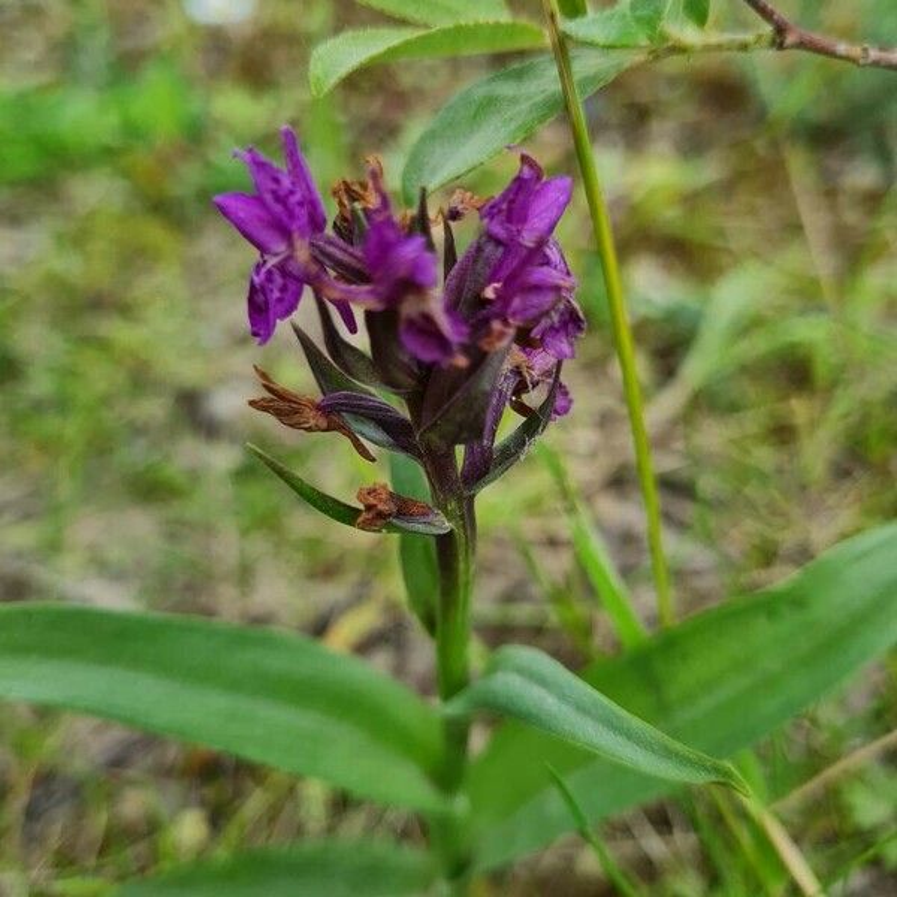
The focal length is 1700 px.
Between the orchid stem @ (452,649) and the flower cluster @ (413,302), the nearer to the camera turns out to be the flower cluster.
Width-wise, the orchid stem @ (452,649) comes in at 3 mm.
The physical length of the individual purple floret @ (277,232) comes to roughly 20 mm.
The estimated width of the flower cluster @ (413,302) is 37 mm.
